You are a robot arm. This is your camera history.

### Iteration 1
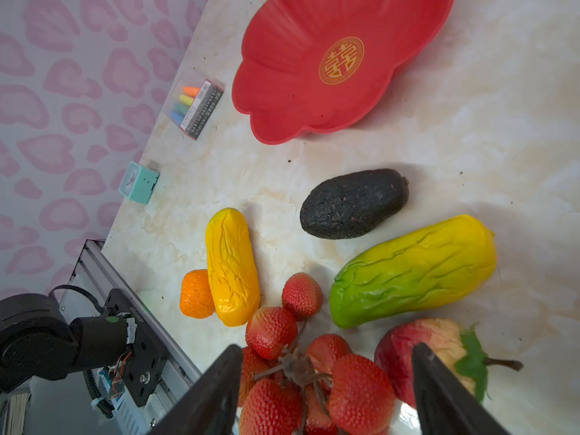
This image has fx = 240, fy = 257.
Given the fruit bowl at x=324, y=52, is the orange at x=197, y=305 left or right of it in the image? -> Left.
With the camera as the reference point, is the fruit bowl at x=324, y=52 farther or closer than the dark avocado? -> Farther.

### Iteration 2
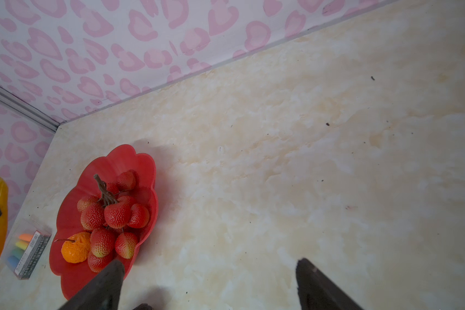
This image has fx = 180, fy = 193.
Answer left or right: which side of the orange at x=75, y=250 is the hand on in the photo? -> Right.
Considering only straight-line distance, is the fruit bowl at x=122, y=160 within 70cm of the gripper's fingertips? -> Yes.
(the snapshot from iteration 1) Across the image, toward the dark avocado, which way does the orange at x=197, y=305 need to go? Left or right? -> Right.
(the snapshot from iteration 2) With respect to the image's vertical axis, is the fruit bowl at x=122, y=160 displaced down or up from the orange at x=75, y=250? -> Up.
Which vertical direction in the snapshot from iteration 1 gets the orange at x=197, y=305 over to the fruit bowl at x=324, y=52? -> Up.
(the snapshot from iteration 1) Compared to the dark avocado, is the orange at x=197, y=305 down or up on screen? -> Down.
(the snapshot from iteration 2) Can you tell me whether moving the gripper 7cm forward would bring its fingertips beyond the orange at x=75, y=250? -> No.
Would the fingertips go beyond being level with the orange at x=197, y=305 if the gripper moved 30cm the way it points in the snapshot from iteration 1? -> Yes.
